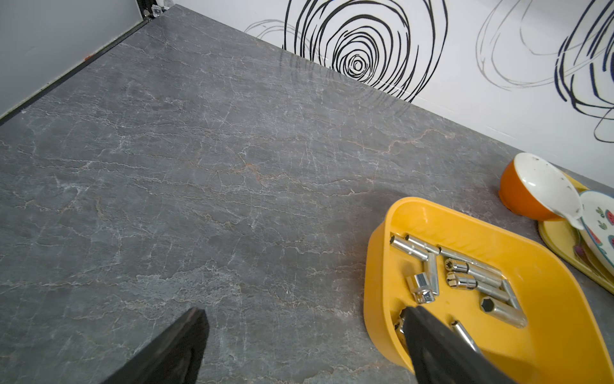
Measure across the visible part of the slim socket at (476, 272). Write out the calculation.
Physical size: about 7.5 cm
Edges: (445, 262), (501, 281)
Size in the image = sqrt((501 - 445)^2 + (281 - 262)^2) = 59 px
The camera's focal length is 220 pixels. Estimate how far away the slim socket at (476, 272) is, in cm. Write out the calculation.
Distance from the camera = focal length * physical size / size in the image = 220 * 7.5 / 59 = 28.0 cm
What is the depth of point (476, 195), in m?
0.376
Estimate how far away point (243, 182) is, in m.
0.278
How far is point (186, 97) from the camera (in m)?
0.322
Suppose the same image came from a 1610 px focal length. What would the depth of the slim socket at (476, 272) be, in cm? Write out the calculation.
Distance from the camera = focal length * physical size / size in the image = 1610 * 7.5 / 59 = 204.7 cm
